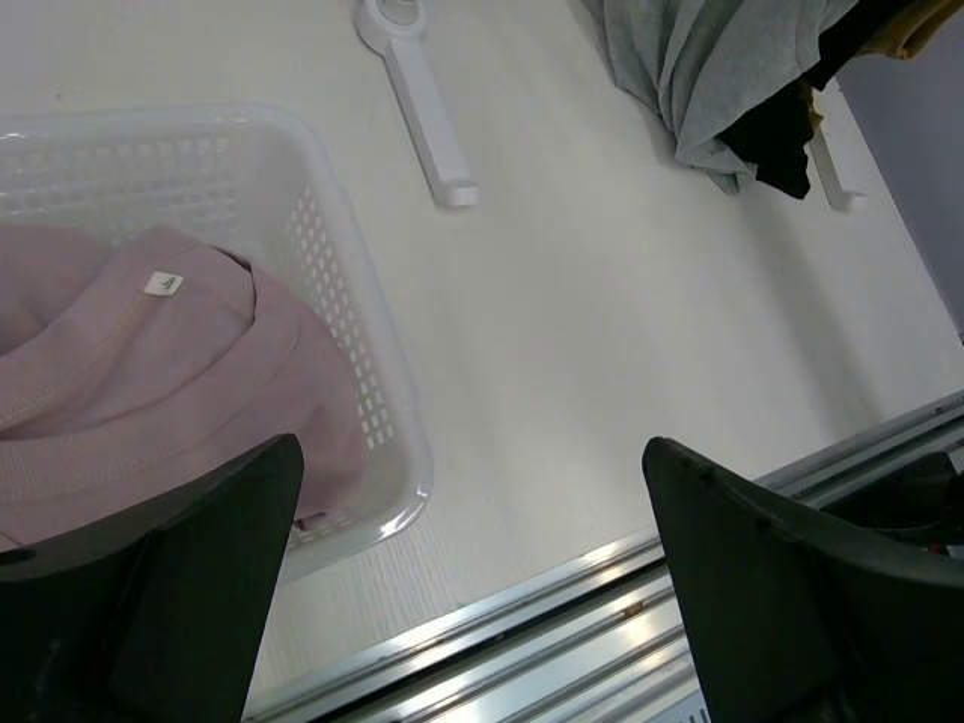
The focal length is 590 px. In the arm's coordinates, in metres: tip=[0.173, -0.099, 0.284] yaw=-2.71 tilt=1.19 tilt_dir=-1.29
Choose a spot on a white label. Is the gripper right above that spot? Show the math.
White label: pixel (161, 285)
Going straight down, the gripper lands at: (356, 498)
Gap right in the picture ≈ -0.106 m
Gap up in the picture ≈ 0.094 m
Picture right, in the arm's axes = (cos(yaw), sin(yaw)) = (cos(-2.71), sin(-2.71)) = (-0.908, -0.418)
Picture up, in the arm's axes = (-sin(yaw), cos(yaw)) = (0.418, -0.908)
Move = gap right × picture right + gap up × picture up = -0.106 × (-0.908, -0.418) + 0.094 × (0.418, -0.908) = (0.136, -0.041) m
Goal = tip + move = (0.173, -0.099) + (0.136, -0.041) = (0.309, -0.140) m
Length of the move = √(0.136² + (-0.041)²) = 0.142 m
Lined up (within 0.02 m)? 0.142 ≥ 0.02, so no
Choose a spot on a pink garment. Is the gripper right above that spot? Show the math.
Pink garment: pixel (136, 390)
Going straight down, the gripper lands at: (356, 498)
Gap right in the picture ≈ -0.106 m
Gap up in the picture ≈ 0.038 m
Picture right, in the arm's axes = (cos(yaw), sin(yaw)) = (cos(-2.71), sin(-2.71)) = (-0.908, -0.418)
Picture up, in the arm's axes = (-sin(yaw), cos(yaw)) = (0.418, -0.908)
Move = gap right × picture right + gap up × picture up = -0.106 × (-0.908, -0.418) + 0.038 × (0.418, -0.908) = (0.112, 0.010) m
Goal = tip + move = (0.173, -0.099) + (0.112, 0.010) = (0.285, -0.089) m
Length of the move = √(0.112² + 0.010²) = 0.112 m
Lined up (within 0.02 m)? 0.112 ≥ 0.02, so no
